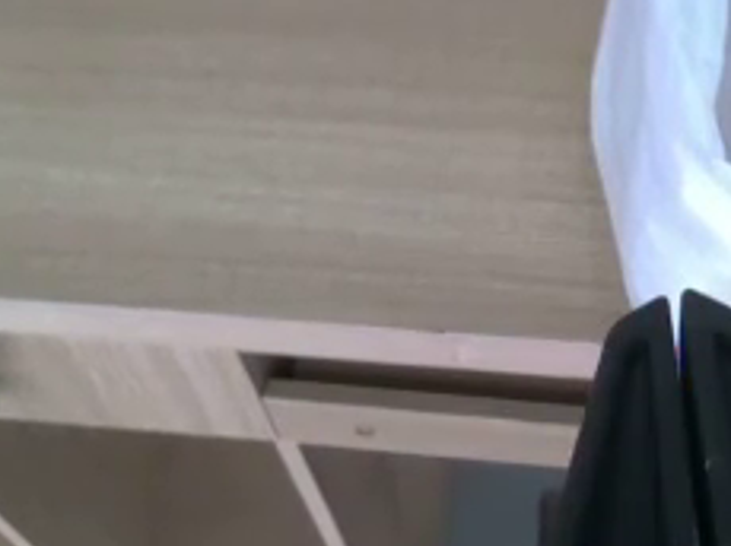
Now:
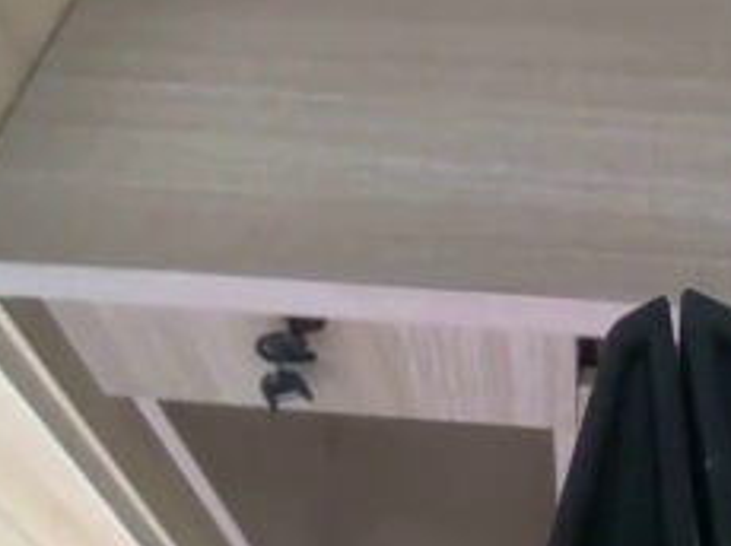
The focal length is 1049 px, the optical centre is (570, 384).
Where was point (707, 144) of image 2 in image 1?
[374, 156]
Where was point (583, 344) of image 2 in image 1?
[246, 358]
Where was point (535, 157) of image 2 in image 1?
[197, 169]
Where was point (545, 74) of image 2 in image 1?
[230, 86]
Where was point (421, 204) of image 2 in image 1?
[70, 217]
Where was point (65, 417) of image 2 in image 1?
out of view
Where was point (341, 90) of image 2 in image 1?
[23, 102]
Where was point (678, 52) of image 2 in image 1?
[370, 63]
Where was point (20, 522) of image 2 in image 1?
out of view
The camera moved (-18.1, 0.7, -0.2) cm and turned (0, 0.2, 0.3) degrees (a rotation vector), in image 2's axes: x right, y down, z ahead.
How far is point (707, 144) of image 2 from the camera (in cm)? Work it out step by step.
In image 1: (374, 156)
Lens distortion: small
Corrected for the turn = (374, 156) rotated by (0, -0.2, -0.3) degrees = (369, 157)
Disparity in x = 369 - 707 = -338 px
Pixels from centre = 369 - 570 = -201 px
Depth = (focal length * move right - pixels from centre * move ahead) / disparity = (1049 * (-18.1) - (-201) * (-0.2)) / (-338) = (-18986.9 - 40.2) / (-338) = -19027.1 / (-338) = 56.3 cm
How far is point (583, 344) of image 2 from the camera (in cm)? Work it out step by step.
In image 1: (246, 358)
Lens distortion: small
Corrected for the turn = (246, 358) rotated by (0, -0.2, -0.3) degrees = (242, 360)
Disparity in x = 242 - 583 = -341 px
Pixels from centre = 242 - 570 = -328 px
Depth = (focal length * move right - pixels from centre * move ahead) / disparity = (1049 * (-18.1) - (-328) * (-0.2)) / (-341) = (-18986.9 - 65.6) / (-341) = -19052.5 / (-341) = 55.9 cm
